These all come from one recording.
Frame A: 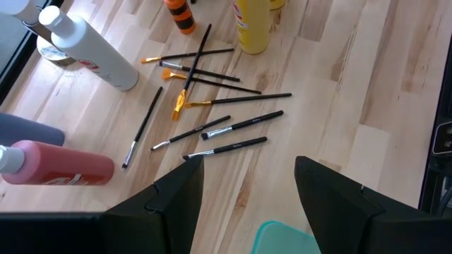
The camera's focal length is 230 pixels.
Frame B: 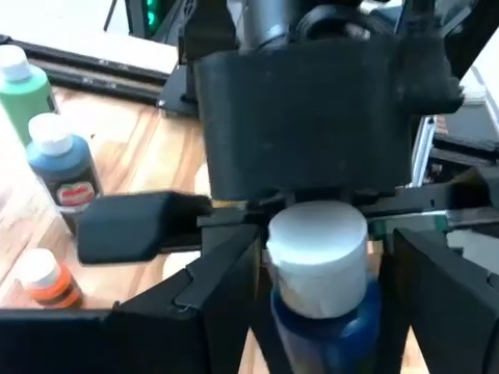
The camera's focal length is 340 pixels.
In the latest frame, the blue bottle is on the right.
